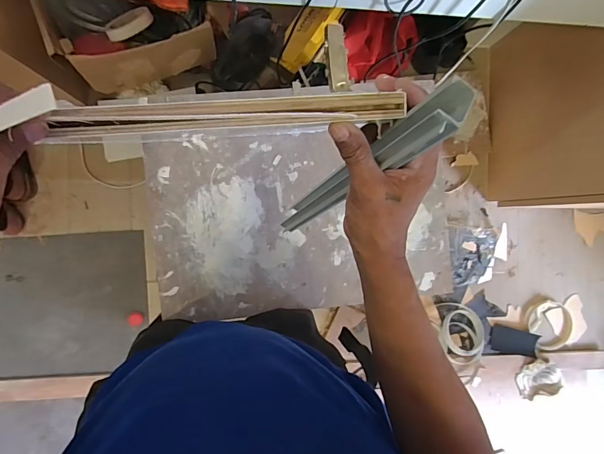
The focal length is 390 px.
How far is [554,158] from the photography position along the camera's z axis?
3.608ft

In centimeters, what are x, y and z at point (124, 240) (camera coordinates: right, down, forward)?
(-58.8, 4.3, 129.2)

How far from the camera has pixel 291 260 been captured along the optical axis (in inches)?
30.88

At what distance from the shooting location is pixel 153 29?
960 mm

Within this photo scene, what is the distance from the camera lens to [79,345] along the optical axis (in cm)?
127.1

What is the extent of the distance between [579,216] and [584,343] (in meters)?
0.464

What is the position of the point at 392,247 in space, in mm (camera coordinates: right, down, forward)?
(78, 17, 334)

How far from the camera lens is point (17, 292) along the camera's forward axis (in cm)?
123.4

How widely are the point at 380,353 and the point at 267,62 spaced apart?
1150 millimetres

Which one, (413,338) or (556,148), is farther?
(556,148)

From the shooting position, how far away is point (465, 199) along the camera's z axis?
1.398m

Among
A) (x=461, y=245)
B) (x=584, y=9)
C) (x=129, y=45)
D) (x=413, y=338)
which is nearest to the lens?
(x=413, y=338)

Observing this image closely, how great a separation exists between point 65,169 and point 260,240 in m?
0.850

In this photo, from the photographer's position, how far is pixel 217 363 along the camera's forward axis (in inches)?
13.41

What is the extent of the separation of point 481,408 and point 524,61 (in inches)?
46.29

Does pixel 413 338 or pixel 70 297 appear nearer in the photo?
pixel 413 338

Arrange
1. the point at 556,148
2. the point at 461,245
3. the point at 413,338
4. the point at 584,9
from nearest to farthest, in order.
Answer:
the point at 413,338 → the point at 584,9 → the point at 556,148 → the point at 461,245

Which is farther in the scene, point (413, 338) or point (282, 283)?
point (282, 283)

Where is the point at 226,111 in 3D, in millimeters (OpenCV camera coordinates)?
(-57, -87, 296)

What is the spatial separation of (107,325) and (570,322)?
1.619 metres

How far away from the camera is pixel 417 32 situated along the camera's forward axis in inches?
48.39

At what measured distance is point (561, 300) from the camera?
56.94 inches

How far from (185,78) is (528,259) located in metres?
1.358
